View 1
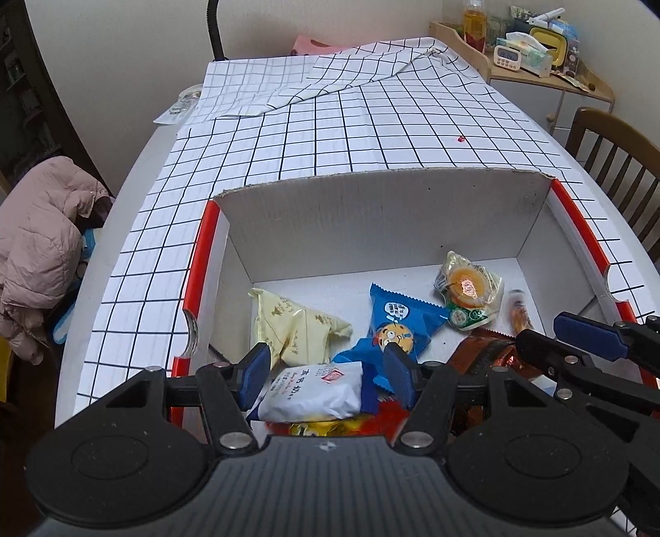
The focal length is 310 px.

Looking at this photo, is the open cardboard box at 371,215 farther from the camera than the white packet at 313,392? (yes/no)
Yes
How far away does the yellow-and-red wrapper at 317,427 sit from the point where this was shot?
0.158 meters
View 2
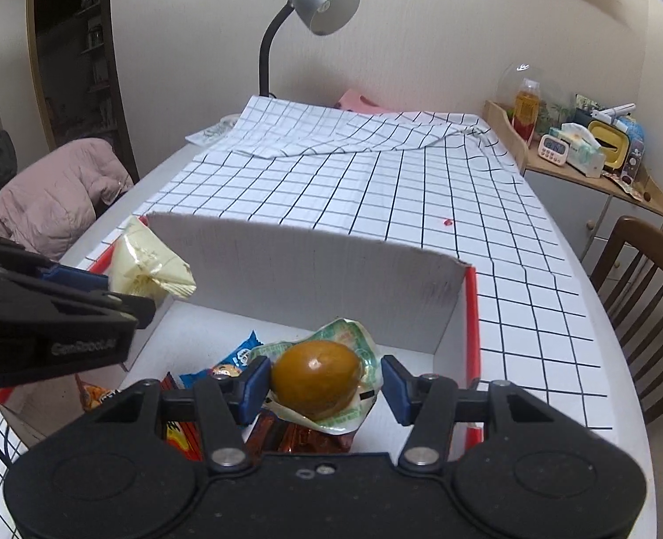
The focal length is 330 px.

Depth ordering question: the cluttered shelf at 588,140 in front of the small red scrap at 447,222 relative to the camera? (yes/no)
No
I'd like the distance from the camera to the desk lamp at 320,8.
0.508 meters
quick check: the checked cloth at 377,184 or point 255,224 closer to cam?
Point 255,224
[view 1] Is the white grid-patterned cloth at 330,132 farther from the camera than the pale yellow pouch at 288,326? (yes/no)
Yes
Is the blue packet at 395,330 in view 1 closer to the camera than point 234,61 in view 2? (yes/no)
Yes
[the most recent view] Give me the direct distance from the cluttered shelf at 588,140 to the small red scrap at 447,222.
0.577 meters
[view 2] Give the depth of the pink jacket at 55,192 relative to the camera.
0.691 meters
